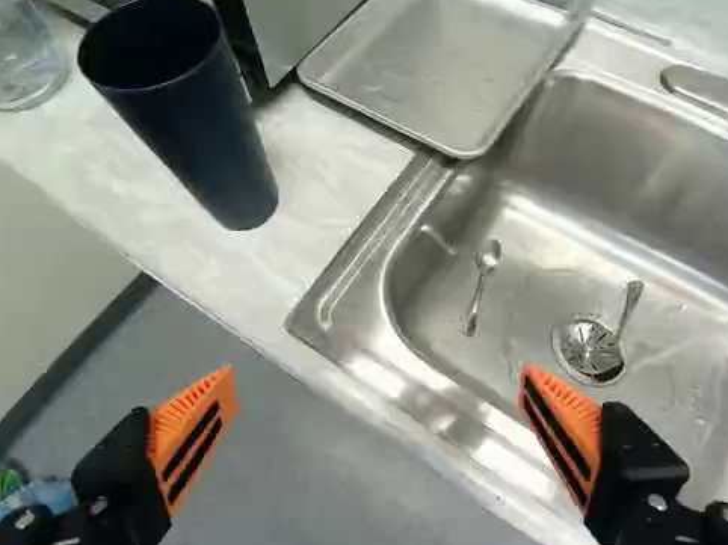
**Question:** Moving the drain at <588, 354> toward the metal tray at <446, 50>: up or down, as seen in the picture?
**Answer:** up

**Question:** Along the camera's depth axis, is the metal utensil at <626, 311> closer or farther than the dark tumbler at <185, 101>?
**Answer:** farther

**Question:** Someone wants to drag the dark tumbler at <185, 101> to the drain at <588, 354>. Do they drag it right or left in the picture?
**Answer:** right

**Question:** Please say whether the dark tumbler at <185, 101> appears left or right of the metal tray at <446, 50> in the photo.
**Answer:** left

